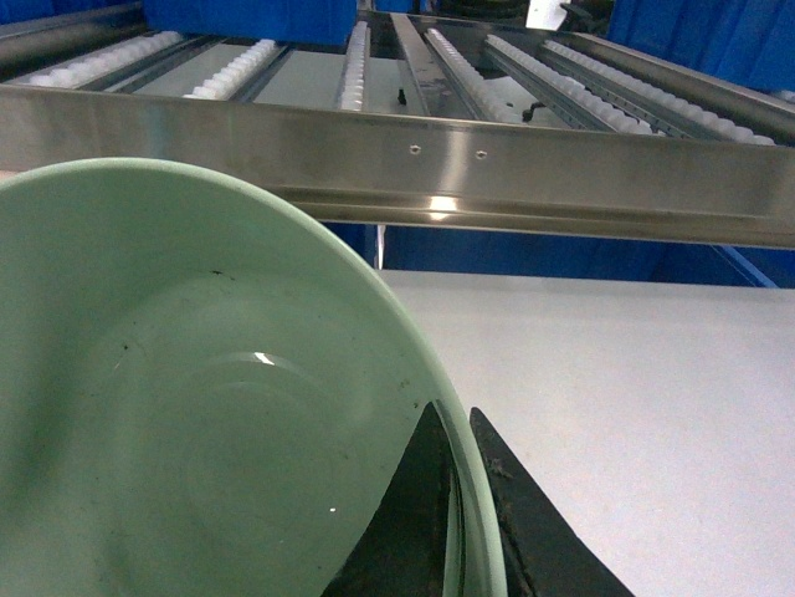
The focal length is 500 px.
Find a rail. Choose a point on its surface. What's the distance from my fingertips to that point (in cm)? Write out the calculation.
Where the fingertips would meet: pixel (454, 420), depth ≈ 10.1 cm
Rail: pixel (497, 175), depth ≈ 45.7 cm
Ahead = object depth − fingertip depth = 45.7 − 10.1 = 35.6 cm
Right of the fingertips ≈ 7.1 cm
Down from the fingertips ≈ -14.4 cm
Distance = √(ahead² + right² + down²) = √(35.6² + 7.1² + (-14.4)²) = 39.1 cm
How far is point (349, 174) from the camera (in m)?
0.444
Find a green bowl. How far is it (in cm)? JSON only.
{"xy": [186, 412], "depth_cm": 11.6}
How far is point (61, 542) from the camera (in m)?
0.111
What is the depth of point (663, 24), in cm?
105.7
